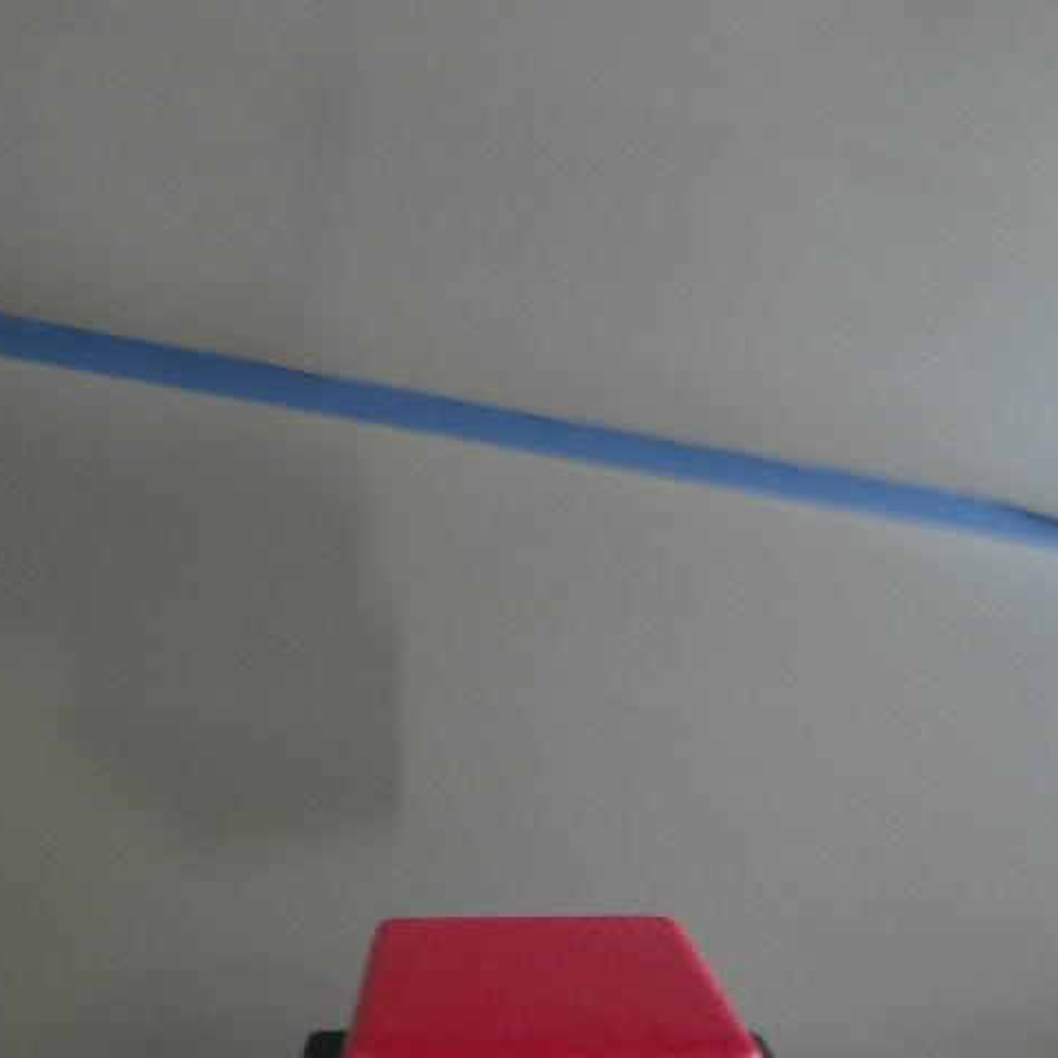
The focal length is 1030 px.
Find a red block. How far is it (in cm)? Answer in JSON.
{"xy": [455, 986], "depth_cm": 14.8}
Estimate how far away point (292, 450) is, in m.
0.24
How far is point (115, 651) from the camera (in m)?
0.23
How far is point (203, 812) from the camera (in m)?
0.24
